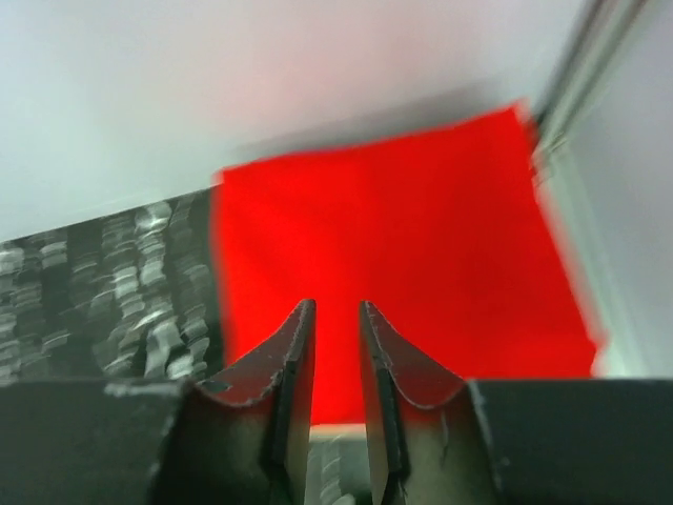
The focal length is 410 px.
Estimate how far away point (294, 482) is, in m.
0.10
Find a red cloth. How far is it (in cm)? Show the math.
Location: (422, 225)
Opposite edges: (224, 310), (551, 242)
Size in the image = sqrt((551 - 224)^2 + (310 - 242)^2) = 334 px
Real size ≈ 24.1 cm
Depth = focal length * real size / size in the image = 410 * 24.1 / 334 = 29.6 cm
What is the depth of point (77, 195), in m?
0.41
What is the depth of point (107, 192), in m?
0.42
